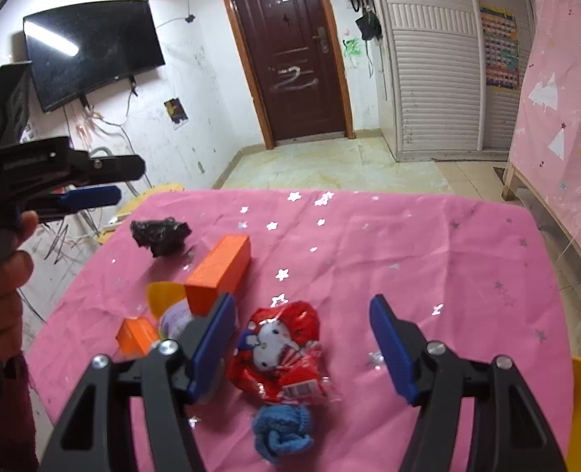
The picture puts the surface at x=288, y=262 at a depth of 22 centimetres.
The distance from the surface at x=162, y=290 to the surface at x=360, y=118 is 244 centimetres.
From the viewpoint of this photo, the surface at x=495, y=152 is 148 centimetres away.
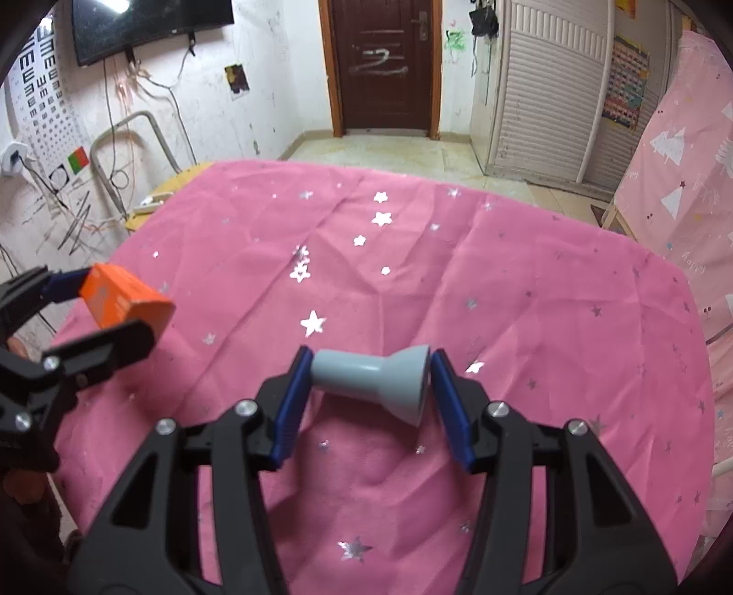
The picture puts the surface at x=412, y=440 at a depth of 11 centimetres.
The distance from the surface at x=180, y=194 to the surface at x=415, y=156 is 192 centimetres.
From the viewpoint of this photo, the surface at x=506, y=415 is 7 centimetres away.
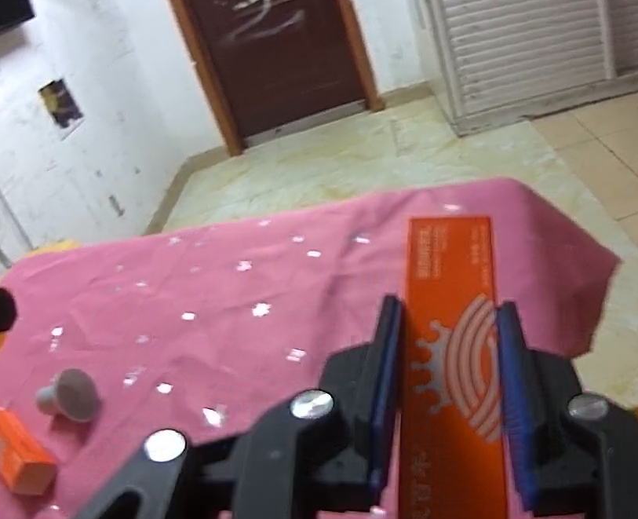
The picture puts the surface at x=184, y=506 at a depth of 7 centimetres.
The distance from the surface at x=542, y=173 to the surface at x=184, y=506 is 172 centimetres.
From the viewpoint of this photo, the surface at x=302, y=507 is 7 centimetres away.
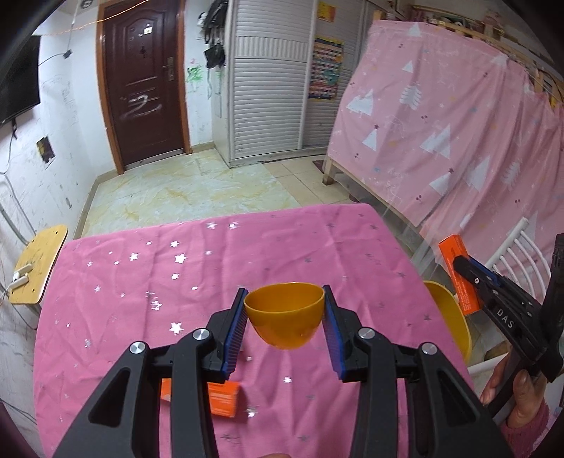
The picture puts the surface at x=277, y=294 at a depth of 13 centimetres.
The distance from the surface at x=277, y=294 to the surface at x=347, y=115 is 161 centimetres.
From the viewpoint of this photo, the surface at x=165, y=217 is 141 centimetres away.
